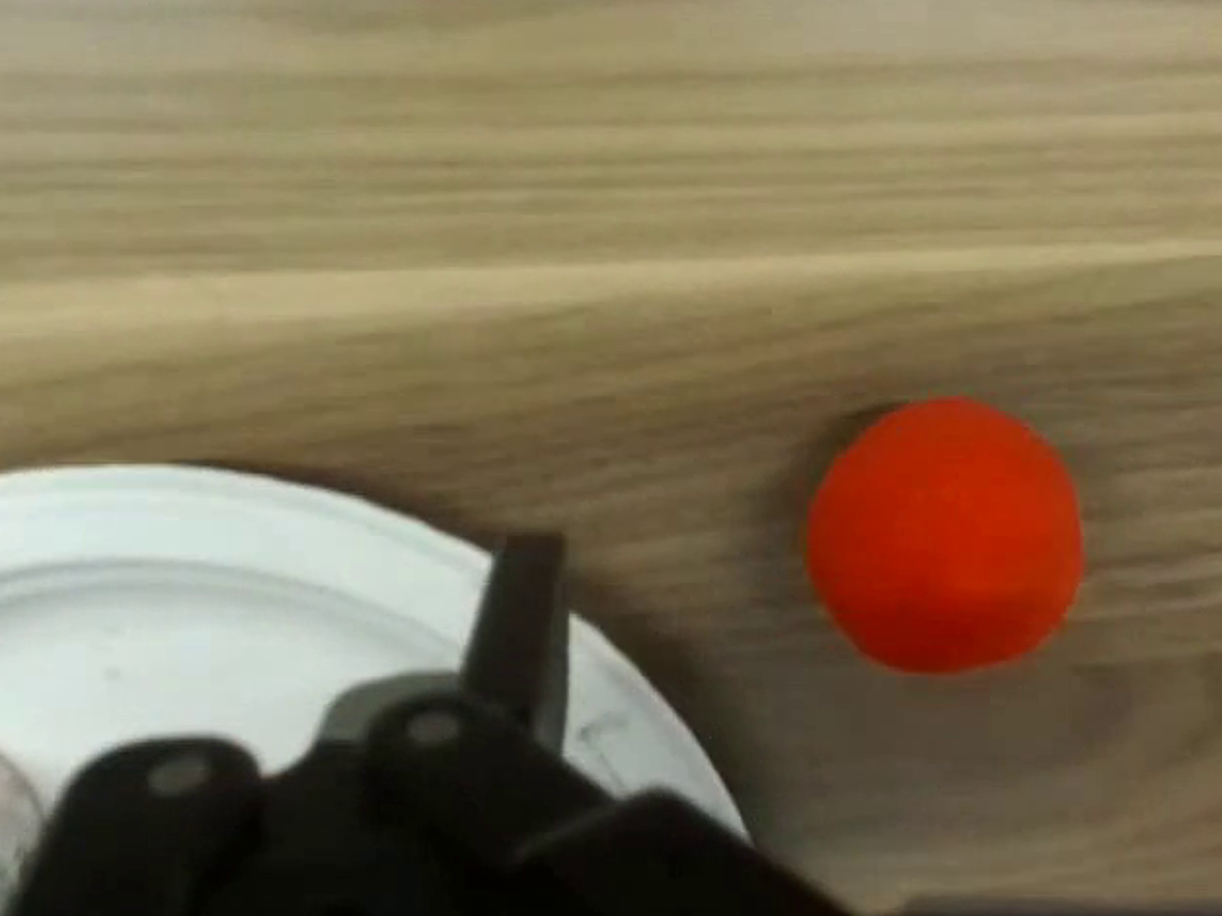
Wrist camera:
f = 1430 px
- To grasp the ball, what opening width is needed?
(A) 2.2 centimetres
(B) 1.1 centimetres
(C) 4.4 centimetres
- C
